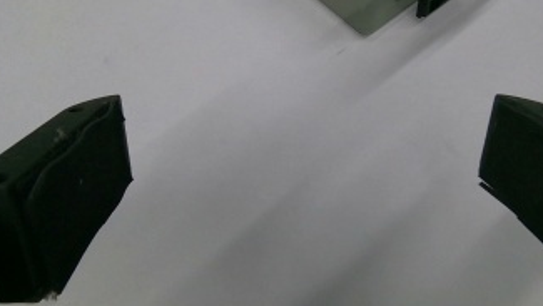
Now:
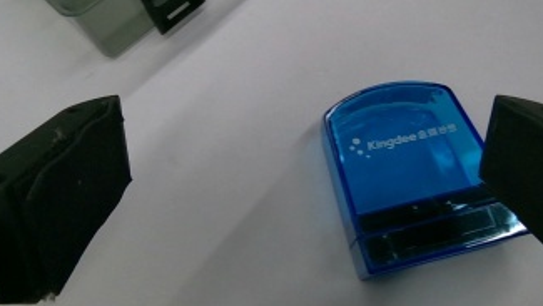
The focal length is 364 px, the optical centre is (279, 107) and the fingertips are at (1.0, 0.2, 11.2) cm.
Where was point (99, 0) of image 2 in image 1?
out of view
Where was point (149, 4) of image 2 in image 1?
out of view
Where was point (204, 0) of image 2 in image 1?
out of view
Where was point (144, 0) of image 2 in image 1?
out of view
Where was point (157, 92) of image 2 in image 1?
[420, 77]
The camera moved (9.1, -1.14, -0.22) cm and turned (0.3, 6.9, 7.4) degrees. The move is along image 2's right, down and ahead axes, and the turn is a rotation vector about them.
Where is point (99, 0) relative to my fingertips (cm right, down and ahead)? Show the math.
Match in image 1: out of view, so can't triangulate
Depth ≈ 14.1 cm
Right of the camera = (x − centre x) × depth / focal length = (99 − 279) × 14.1 / 364 = -7.0 cm
Down from the camera = (y − centre y) × depth / focal length = (0 − 107) × 14.1 / 364 = -4.1 cm
Offset = (right, down, depth) − fingertips = (-7.0, -4.1, 14.1) − (1.0, 0.2, 11.2) = (-8.0, -4.3, 2.9) cm
Would closing now pinch that exact spot? no
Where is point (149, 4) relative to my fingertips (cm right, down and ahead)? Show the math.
Match in image 1: out of view, so can't triangulate
Depth ≈ 15.2 cm
Right of the camera = (x − centre x) × depth / focal length = (149 − 279) × 15.2 / 364 = -5.4 cm
Down from the camera = (y − centre y) × depth / focal length = (4 − 107) × 15.2 / 364 = -4.3 cm
Offset = (right, down, depth) − fingertips = (-5.4, -4.3, 15.2) − (1.0, 0.2, 11.2) = (-6.4, -4.5, 4.0) cm
Would closing now pinch that exact spot? no
